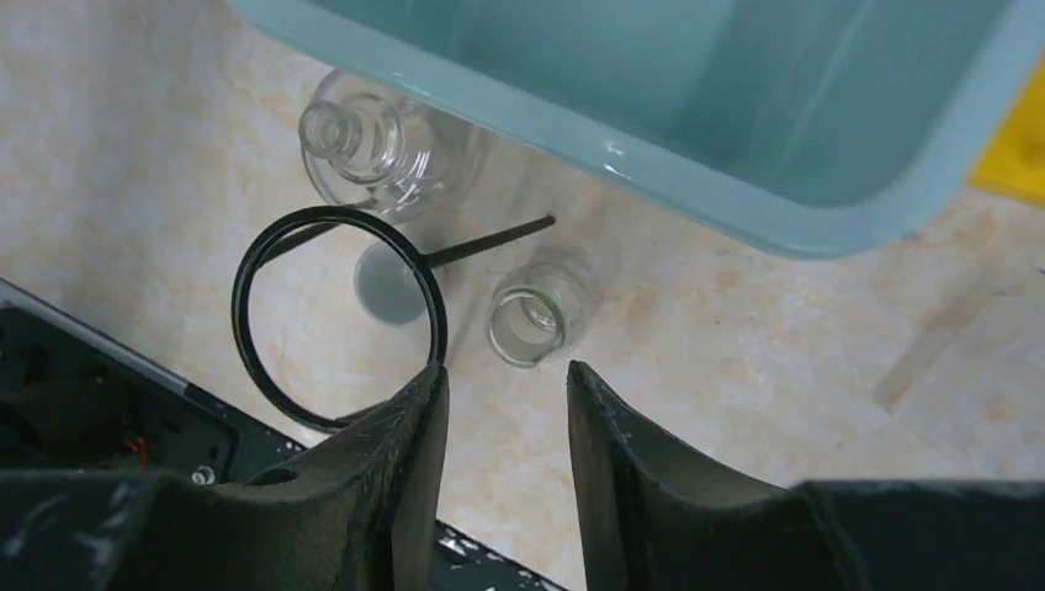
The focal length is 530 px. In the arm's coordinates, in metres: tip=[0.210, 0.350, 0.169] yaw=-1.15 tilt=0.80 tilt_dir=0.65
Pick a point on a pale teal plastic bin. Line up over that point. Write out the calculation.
Pale teal plastic bin: pixel (792, 116)
Spot straight below the gripper: (548, 334)
Gap right in the image: about 0.099 m
Gap up in the image: about 0.092 m
Image right, in the arm's axes = (cos(yaw), sin(yaw)) = (cos(-1.15), sin(-1.15)) = (0.408, -0.913)
Image up, in the arm's axes = (-sin(yaw), cos(yaw)) = (0.913, 0.408)
Move = gap right * image right + gap up * image up = 0.099 * (0.408, -0.913) + 0.092 * (0.913, 0.408) = (0.124, -0.053) m
Goal = tip + move = (0.210, 0.350) + (0.124, -0.053) = (0.334, 0.297) m
Length of the move = sqrt(0.124^2 + (-0.053)^2) = 0.135 m
Lined up before the move (within 0.02 m)? 0.135 >= 0.02, so no
